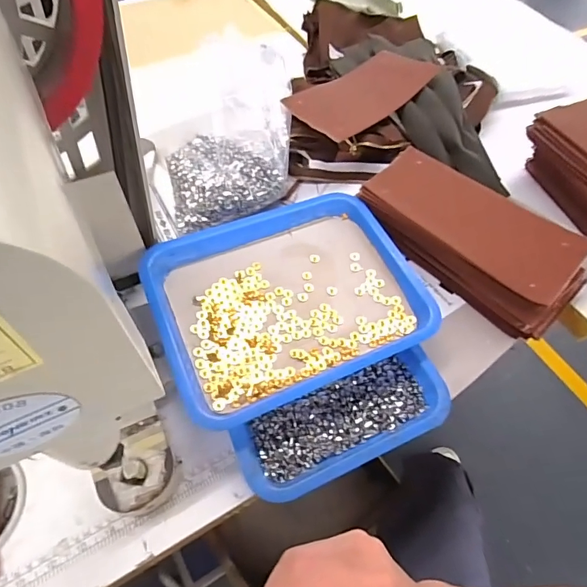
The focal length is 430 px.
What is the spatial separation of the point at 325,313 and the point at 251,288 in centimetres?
8.9

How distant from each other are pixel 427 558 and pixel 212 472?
13.69 inches

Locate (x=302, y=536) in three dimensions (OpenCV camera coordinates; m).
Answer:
(0.017, 0.469, 0.827)

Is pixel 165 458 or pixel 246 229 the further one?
pixel 246 229

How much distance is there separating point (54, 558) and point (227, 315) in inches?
10.49

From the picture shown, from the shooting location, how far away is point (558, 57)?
2.684 feet

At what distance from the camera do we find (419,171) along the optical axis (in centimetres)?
55.7

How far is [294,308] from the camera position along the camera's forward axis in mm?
478

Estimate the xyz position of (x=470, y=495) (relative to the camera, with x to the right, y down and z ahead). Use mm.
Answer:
(260, 297, 628)

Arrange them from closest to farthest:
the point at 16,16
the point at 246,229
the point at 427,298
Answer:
the point at 16,16 → the point at 427,298 → the point at 246,229

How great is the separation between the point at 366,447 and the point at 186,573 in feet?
2.294

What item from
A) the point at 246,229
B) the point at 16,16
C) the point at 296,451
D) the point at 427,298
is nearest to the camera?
the point at 16,16

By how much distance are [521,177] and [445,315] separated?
0.278m

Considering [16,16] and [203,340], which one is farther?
[203,340]

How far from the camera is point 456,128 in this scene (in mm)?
617

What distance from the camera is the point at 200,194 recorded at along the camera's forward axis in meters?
0.548

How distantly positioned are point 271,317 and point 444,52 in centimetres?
61.9

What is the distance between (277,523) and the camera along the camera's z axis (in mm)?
837

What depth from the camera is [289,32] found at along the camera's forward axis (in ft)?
2.752

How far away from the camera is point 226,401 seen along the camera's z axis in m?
0.420

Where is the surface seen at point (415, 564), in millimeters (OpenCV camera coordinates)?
(163, 361, 570)

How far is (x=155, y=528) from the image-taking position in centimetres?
39.0
